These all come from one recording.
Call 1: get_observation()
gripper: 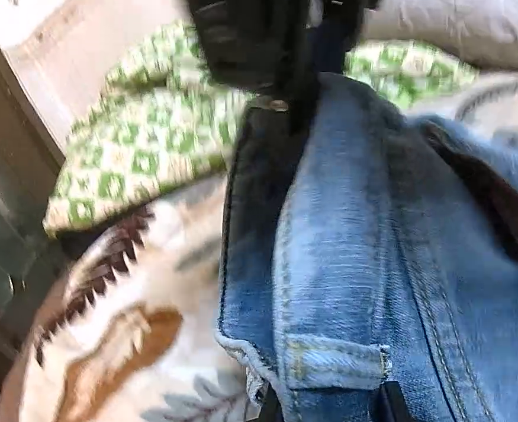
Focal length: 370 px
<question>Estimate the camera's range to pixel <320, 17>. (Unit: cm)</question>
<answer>13.8cm.</answer>
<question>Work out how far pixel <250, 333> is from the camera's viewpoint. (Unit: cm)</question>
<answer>11.0cm.</answer>
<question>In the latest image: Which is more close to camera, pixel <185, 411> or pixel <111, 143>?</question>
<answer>Pixel <185, 411>.</answer>
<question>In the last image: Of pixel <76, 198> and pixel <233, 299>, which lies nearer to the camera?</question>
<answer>Pixel <233, 299>.</answer>
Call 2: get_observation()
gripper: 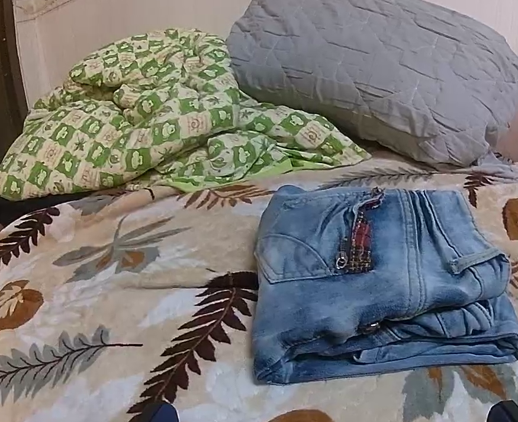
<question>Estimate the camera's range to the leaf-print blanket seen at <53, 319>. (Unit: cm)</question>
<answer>32.6cm.</answer>
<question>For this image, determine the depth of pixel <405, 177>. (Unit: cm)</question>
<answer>53.7cm.</answer>
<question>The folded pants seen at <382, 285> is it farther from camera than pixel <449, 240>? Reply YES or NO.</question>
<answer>NO.</answer>
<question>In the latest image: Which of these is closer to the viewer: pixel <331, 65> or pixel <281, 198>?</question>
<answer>Pixel <281, 198>.</answer>
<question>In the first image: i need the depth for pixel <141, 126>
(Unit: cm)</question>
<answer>50.3cm.</answer>
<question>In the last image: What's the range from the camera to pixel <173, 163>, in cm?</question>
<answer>56.5cm.</answer>
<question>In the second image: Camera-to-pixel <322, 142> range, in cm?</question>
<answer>59.6cm.</answer>
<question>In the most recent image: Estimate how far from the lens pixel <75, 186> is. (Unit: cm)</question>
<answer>54.7cm.</answer>
